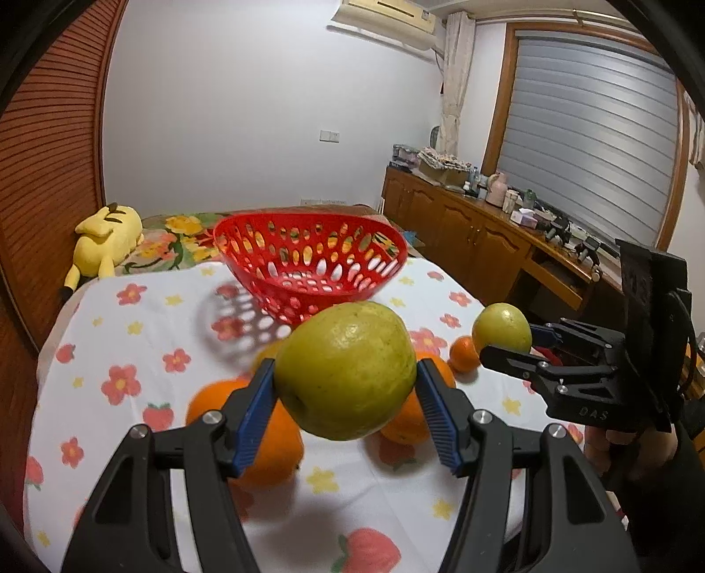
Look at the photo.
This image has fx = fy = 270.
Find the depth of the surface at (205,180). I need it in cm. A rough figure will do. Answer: 177cm
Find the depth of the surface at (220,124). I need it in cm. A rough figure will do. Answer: 156cm
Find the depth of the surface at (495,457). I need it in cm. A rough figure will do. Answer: 6cm
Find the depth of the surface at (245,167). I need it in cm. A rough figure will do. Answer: 186cm
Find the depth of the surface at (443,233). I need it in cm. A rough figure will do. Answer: 180cm
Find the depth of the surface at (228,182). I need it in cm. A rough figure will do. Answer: 186cm
